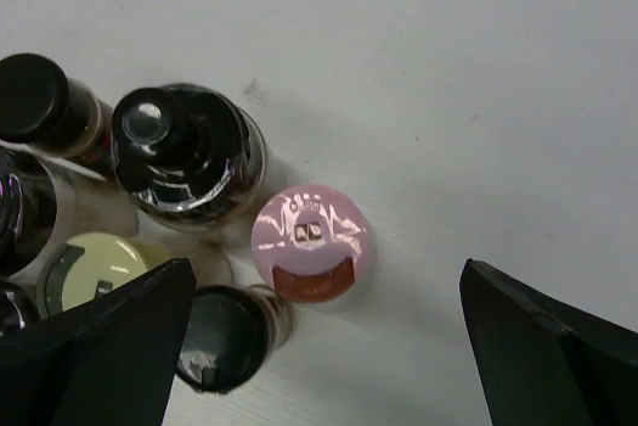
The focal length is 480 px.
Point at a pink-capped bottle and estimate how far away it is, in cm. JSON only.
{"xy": [310, 231], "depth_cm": 18.6}
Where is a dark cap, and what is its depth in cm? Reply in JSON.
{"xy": [226, 343], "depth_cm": 18.1}
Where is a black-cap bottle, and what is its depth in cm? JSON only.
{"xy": [10, 205], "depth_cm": 19.1}
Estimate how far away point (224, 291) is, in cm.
18.6
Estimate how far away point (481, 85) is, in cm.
30.1
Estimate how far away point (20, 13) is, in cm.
32.4
